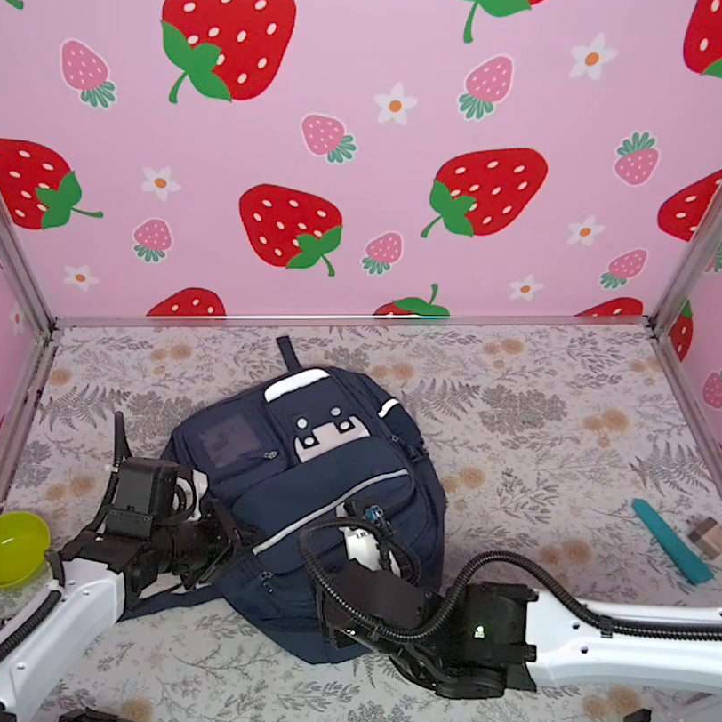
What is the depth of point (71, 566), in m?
0.60
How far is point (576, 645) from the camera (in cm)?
48.4
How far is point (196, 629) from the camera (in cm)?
87.7
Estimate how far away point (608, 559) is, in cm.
94.0
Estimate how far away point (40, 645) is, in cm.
50.0
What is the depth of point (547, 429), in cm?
108.9
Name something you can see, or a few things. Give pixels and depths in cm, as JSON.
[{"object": "green bowl", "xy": [0, 549], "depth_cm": 92.1}]
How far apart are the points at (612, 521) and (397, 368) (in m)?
0.43
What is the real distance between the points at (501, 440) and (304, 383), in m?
0.34
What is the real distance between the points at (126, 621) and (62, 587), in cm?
35.5
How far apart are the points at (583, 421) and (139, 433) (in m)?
0.75
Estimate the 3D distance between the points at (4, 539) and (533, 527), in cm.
77.9
